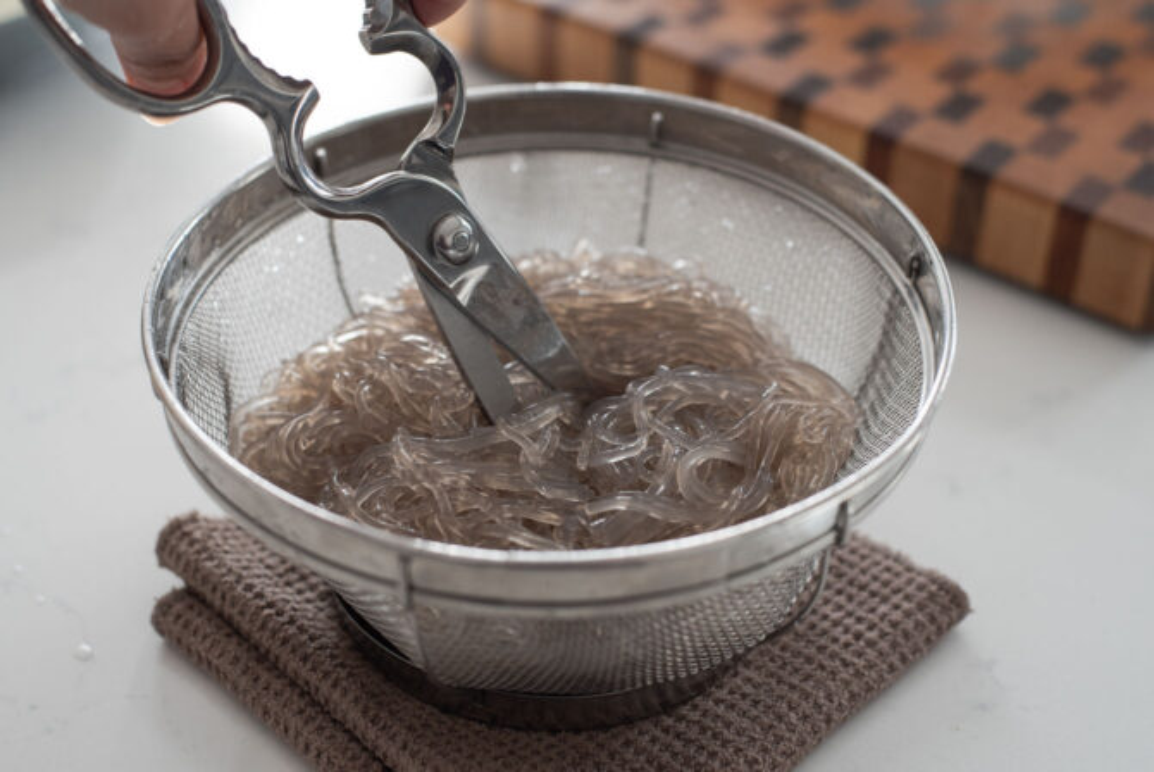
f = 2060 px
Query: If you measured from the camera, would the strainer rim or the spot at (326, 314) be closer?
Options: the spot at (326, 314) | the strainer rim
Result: the strainer rim
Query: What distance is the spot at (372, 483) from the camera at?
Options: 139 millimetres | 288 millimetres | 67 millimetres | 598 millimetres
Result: 598 millimetres
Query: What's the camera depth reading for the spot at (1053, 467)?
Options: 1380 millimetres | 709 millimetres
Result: 709 millimetres
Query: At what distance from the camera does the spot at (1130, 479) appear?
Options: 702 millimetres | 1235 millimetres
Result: 702 millimetres
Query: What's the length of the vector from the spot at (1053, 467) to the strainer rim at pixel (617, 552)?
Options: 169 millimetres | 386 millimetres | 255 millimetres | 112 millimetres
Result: 255 millimetres
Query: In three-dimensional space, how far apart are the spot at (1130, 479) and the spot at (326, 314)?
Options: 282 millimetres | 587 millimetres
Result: 282 millimetres
